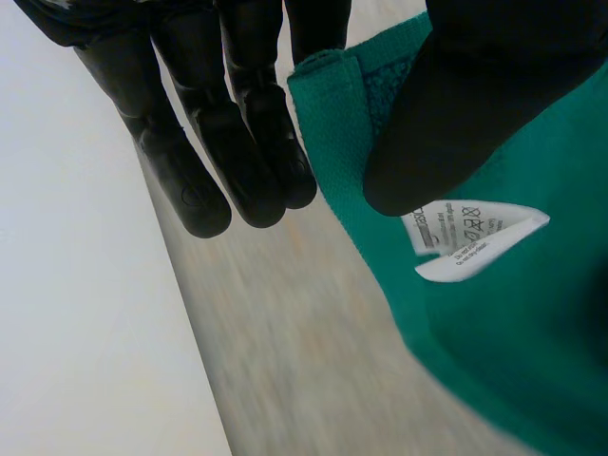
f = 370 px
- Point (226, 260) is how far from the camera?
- 0.65 metres.
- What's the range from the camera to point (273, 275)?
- 0.62 metres.
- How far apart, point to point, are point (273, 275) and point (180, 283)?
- 0.17 metres.
